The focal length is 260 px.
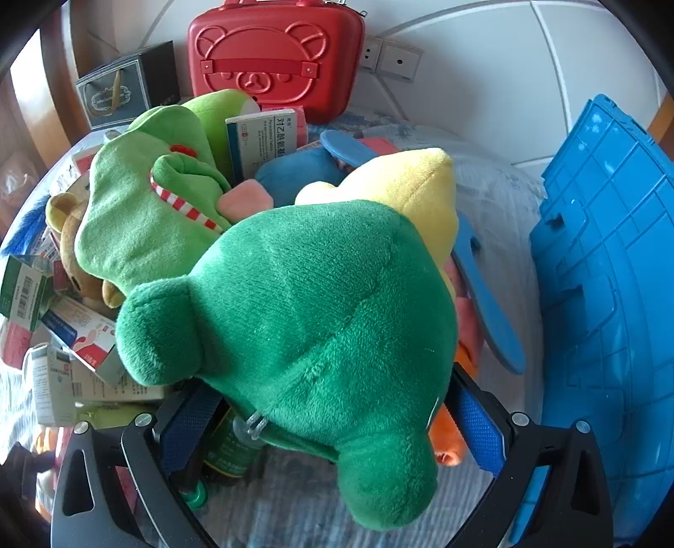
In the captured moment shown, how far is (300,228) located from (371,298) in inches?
1.11

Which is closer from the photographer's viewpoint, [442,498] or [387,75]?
[442,498]

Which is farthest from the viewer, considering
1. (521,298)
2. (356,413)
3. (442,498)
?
(521,298)

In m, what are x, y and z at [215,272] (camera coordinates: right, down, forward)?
(-0.034, -0.004, 0.072)

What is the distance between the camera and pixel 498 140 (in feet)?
1.553

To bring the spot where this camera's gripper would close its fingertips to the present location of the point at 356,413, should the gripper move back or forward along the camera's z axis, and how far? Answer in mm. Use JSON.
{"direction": "back", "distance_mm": 64}

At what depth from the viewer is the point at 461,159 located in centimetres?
42.1

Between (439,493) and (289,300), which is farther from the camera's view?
(439,493)

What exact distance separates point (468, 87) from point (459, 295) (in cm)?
51.5

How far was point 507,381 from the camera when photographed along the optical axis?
0.746 ft

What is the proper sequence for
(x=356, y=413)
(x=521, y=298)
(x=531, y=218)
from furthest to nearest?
(x=531, y=218) → (x=521, y=298) → (x=356, y=413)

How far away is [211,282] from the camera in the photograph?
72mm

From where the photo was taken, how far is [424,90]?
1.379ft

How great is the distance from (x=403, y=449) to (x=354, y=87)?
60.9 cm

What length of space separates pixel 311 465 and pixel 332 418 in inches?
6.09

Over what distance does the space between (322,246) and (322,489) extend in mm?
195

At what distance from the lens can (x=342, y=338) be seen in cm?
6.7

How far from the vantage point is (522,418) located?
2.43 inches

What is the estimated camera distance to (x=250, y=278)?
0.228 ft

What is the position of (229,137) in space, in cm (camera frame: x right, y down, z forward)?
(-9.4, -13.7, 20.0)

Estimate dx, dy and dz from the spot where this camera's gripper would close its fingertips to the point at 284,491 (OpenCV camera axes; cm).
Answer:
(-3.9, 12.7, 2.8)

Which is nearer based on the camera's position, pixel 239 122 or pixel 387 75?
pixel 239 122

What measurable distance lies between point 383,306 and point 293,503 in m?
0.190

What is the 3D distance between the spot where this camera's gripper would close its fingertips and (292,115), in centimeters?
20.9

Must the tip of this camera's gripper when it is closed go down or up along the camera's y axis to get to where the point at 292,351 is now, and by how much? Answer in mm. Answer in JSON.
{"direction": "up", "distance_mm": 19}

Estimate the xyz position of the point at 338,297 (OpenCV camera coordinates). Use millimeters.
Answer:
(2, 3, 68)

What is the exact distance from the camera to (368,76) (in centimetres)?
41.7
